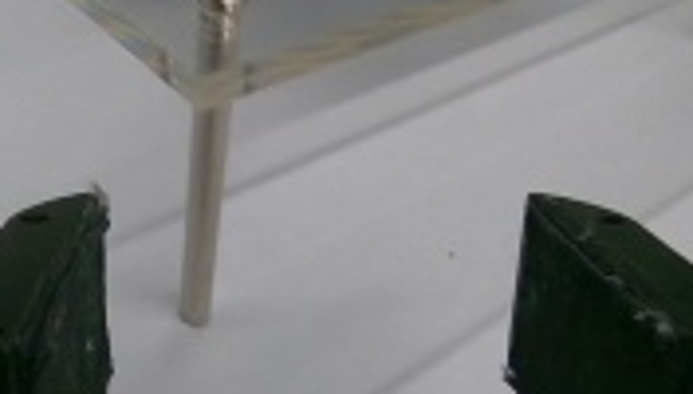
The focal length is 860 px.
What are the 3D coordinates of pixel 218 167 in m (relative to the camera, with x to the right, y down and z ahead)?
(-0.021, -0.005, 0.139)

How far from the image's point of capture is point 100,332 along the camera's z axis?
0.098 m

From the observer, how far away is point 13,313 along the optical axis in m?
0.074

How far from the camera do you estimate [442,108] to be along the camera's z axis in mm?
232

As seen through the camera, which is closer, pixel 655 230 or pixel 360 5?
pixel 360 5

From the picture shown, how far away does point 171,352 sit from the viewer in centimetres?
15.8

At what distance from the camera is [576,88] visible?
0.258 meters

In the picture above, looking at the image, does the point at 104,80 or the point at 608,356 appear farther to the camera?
the point at 104,80

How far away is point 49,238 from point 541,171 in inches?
6.35

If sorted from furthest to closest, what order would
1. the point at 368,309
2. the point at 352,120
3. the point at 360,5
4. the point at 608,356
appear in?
the point at 352,120 > the point at 368,309 > the point at 360,5 > the point at 608,356

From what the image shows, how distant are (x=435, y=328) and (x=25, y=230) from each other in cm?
10.9

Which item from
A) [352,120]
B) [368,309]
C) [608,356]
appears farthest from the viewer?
[352,120]

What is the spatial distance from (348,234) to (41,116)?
73 mm

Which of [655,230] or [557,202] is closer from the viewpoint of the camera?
[557,202]

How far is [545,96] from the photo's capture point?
250 mm

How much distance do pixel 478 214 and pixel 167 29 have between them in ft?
0.367

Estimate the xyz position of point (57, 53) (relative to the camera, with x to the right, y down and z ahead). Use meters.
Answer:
(-0.069, -0.034, 0.200)

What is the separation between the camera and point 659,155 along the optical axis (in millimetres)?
249

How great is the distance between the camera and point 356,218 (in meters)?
0.196

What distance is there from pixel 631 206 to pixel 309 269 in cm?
9.5

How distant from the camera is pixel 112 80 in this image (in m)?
0.200

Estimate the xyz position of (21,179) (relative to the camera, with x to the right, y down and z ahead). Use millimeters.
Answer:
(-68, -4, 173)
